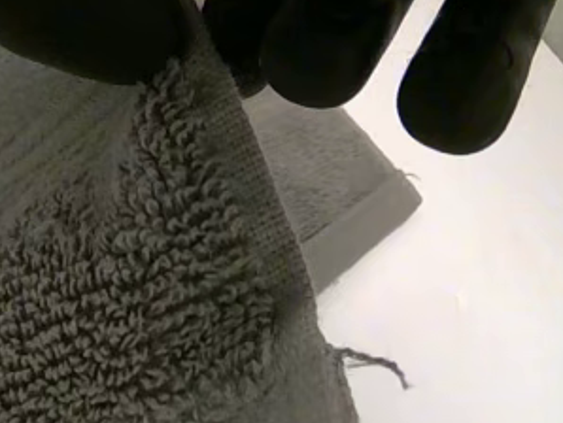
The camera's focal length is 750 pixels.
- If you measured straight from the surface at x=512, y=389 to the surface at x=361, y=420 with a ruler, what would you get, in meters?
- approximately 0.097 meters
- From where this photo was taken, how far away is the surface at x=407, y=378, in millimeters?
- approximately 306 millimeters
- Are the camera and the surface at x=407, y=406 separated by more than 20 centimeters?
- yes
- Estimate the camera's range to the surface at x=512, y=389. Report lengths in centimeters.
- approximately 34.3 centimeters
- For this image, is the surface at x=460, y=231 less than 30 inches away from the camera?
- yes
